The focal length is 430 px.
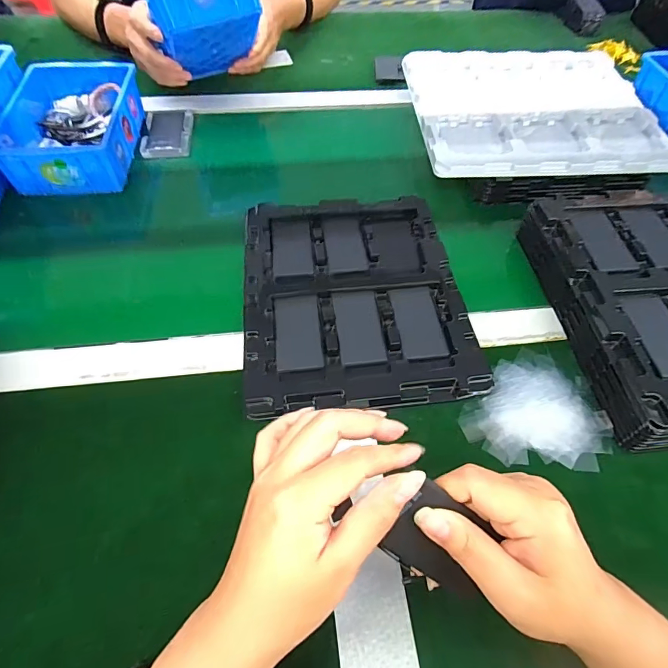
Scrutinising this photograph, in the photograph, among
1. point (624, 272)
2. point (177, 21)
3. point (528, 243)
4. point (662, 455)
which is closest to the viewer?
point (662, 455)

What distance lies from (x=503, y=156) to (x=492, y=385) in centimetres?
30.7

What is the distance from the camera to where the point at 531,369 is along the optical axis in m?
0.394

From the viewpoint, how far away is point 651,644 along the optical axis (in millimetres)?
207

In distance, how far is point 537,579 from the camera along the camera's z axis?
19.3 centimetres

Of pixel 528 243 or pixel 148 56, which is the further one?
pixel 148 56

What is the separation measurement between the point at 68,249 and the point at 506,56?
728 millimetres

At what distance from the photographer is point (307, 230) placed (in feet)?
1.641

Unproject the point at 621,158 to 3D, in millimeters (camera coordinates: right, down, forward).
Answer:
(355, -215, 521)

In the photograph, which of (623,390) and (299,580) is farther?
(623,390)

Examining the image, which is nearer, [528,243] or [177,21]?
[528,243]

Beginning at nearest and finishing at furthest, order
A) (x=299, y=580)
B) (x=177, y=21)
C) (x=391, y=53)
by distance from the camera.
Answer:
(x=299, y=580) → (x=177, y=21) → (x=391, y=53)

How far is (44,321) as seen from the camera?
67.2cm

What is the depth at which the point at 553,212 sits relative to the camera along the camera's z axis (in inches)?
17.86

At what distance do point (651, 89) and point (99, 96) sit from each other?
788 mm

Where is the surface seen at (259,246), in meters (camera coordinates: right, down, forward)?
(-0.081, -0.096, 0.483)

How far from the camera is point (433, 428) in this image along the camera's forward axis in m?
0.365

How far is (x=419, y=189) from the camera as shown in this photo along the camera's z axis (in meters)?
0.591

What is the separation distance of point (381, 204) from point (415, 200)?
0.041 m

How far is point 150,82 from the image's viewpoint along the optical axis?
659mm

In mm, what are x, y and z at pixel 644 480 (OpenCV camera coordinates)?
(252, 119, 333)

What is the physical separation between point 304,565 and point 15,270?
2.065 feet

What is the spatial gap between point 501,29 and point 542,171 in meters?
0.441
